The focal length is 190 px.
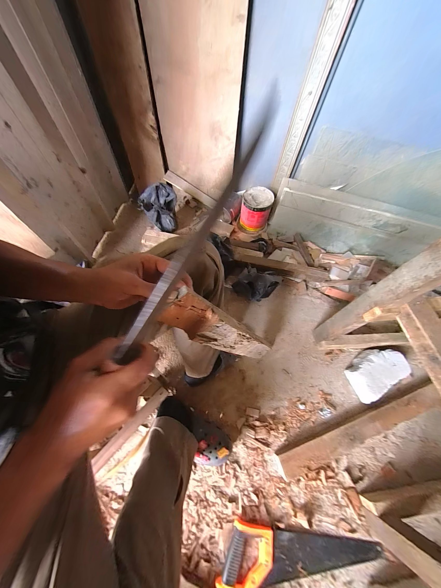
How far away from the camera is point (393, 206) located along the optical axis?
84.7 centimetres

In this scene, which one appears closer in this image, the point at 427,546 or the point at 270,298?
the point at 427,546

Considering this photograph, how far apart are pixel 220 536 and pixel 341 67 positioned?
1.490 metres

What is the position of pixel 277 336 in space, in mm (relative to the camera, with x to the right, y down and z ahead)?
(232, 175, 764)

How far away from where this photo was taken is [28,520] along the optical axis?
7.03 inches

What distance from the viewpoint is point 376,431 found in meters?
0.592

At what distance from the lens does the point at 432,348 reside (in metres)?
0.394

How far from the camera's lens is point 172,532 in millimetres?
341

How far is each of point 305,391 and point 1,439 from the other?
750 mm

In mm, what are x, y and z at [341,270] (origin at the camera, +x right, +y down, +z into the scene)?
(594, -115, 914)

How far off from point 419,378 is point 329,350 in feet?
1.063

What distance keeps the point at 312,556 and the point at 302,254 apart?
3.290 feet

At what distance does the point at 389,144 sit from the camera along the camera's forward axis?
749 millimetres

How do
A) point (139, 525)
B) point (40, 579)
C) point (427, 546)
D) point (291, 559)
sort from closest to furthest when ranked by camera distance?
point (40, 579)
point (139, 525)
point (427, 546)
point (291, 559)

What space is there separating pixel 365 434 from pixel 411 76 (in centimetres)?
118.6

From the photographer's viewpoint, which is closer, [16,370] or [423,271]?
[16,370]

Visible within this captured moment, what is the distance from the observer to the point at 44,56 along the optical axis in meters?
0.624

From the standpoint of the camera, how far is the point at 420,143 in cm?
71.6

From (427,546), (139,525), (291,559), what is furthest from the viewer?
(291,559)

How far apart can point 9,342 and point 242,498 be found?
0.683 m

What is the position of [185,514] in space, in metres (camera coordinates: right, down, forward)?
(-0.097, 0.603, 0.511)

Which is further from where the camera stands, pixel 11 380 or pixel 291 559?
pixel 291 559

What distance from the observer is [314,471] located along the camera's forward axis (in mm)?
549
